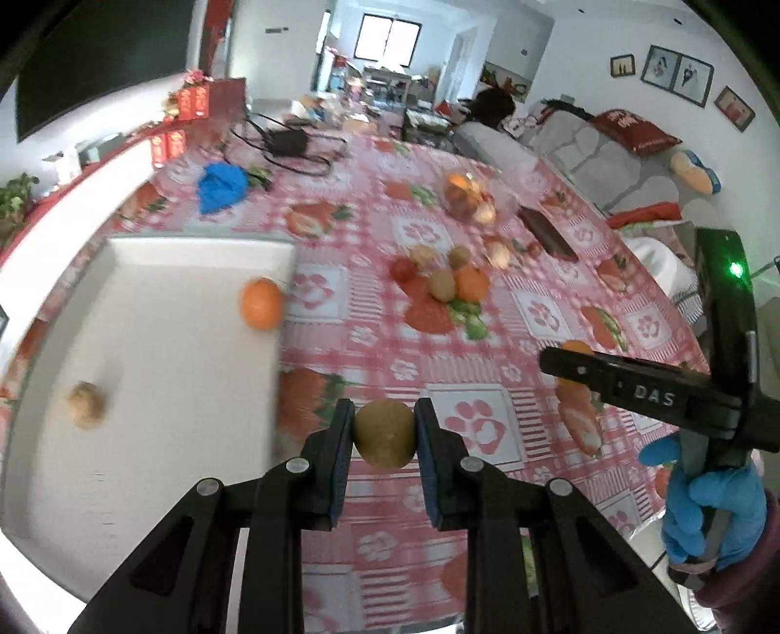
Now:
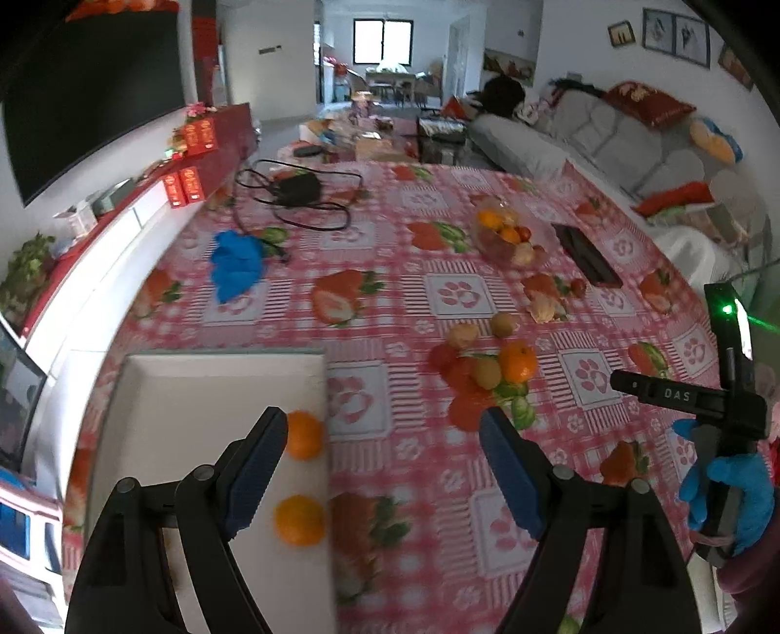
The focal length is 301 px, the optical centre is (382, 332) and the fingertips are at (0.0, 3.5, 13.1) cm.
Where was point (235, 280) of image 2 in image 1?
[218, 198]
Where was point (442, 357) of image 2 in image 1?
[401, 271]
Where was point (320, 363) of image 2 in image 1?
[289, 252]
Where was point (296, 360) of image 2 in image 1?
[267, 247]
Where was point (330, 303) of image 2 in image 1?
[303, 222]
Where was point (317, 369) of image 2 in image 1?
[285, 256]
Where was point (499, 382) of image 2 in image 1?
[453, 298]
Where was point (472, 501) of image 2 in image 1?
[425, 392]
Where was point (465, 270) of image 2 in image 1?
[429, 219]
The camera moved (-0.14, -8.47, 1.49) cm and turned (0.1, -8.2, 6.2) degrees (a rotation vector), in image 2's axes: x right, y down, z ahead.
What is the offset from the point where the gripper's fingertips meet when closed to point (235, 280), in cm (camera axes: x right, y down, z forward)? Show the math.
Same point in image 1: (218, 198)
Lens distortion: too large to triangulate
Depth ≈ 31.6 cm
Right of the camera ≈ -17.2 cm
Down from the camera ≈ -6.1 cm
Offset = (right, down, depth) - fingertips = (-17.2, -6.1, 31.6) - (0.0, 3.5, 13.1) = (-17.2, -9.6, 18.5) cm
Would closing now pinch that exact spot? no
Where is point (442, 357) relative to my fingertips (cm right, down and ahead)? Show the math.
Same point in image 1: (401, 271)
Lens distortion: small
Corrected for the turn = (401, 271) rotated by (-0.1, 8.2, -6.2) degrees = (438, 266)
Parallax in y = 266 - 357 = -91 px
Pixels from centre = 266 - 332 = -66 px
Depth = (focal length × move down - pixels from centre × move ahead) / parallax = (301 × (-8.47) - (-66) × 1.49) / (-91) = (-2549.47 - (-98.34)) / (-91) = -2451.13 / (-91) = 26.9 cm
Right of the camera = (x - centre x) × depth / focal length = (442 - 382) × 26.9 / 301 = 5.4 cm
Down from the camera = (y - centre y) × depth / focal length = (357 - 332) × 26.9 / 301 = 2.2 cm
Offset = (right, down, depth) - fingertips = (5.4, 2.2, 26.9) - (0.0, 3.5, 13.1) = (5.4, -1.3, 13.8) cm
Would closing now pinch that exact spot? no
